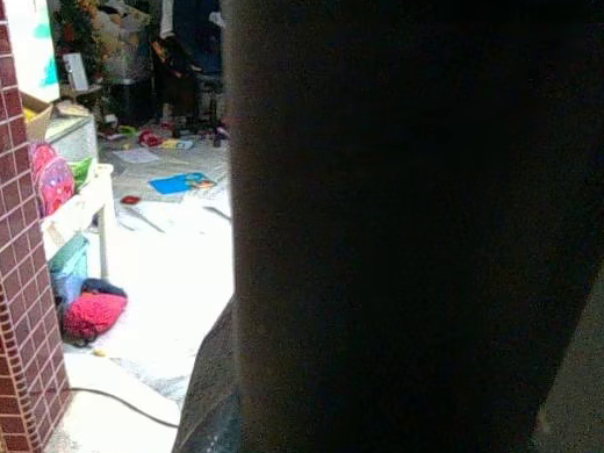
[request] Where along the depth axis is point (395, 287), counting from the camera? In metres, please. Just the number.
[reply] 0.07
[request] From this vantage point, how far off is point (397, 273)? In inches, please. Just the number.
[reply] 3
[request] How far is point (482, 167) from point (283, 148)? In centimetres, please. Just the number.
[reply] 3
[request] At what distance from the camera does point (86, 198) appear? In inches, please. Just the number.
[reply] 48
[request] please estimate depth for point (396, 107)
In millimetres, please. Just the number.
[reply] 68
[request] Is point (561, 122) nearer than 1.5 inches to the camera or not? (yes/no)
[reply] No
